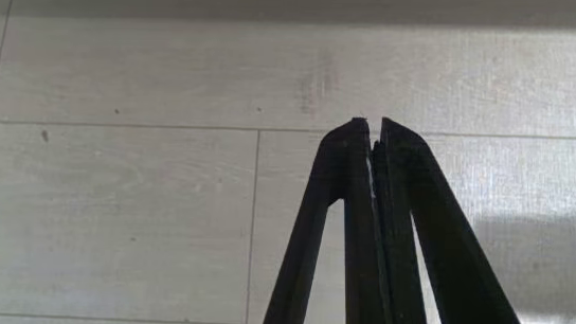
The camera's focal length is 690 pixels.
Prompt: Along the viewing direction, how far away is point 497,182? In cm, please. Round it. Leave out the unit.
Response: 68

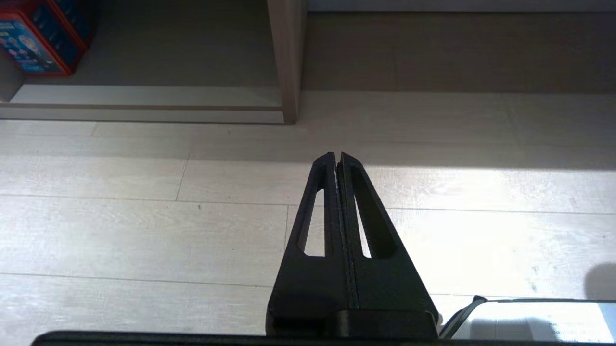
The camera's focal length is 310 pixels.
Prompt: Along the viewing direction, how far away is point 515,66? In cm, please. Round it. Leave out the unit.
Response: 98

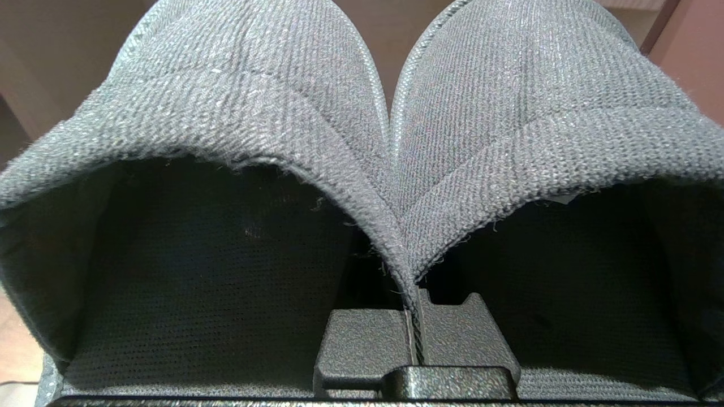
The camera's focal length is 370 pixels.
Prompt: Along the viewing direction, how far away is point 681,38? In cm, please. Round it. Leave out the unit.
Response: 55

